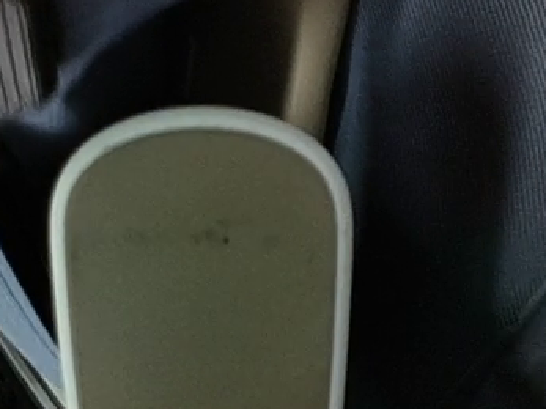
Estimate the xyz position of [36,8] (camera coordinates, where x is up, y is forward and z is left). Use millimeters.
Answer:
(20, 49, 23)

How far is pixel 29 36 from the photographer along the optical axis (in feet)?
0.160

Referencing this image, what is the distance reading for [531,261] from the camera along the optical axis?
8.6 centimetres

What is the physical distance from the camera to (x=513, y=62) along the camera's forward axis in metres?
0.084

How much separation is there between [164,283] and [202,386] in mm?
11

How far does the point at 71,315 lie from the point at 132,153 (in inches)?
0.69

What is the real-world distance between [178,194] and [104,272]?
0.011 meters

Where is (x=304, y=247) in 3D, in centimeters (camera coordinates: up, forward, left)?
(-0.4, 5.5, -0.3)

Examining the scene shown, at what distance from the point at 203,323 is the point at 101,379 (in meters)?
0.012

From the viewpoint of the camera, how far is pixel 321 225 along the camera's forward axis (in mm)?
55

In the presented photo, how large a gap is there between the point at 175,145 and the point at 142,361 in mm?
22

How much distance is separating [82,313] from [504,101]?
7.4 cm

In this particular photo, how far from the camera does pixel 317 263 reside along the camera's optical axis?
0.180 ft

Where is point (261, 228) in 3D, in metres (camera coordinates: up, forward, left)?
(-0.002, 0.054, 0.001)

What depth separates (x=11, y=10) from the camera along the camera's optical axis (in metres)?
0.047

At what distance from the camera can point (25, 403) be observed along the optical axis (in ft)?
1.264

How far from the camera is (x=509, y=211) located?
8.8 cm

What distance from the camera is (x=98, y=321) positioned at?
0.167 feet
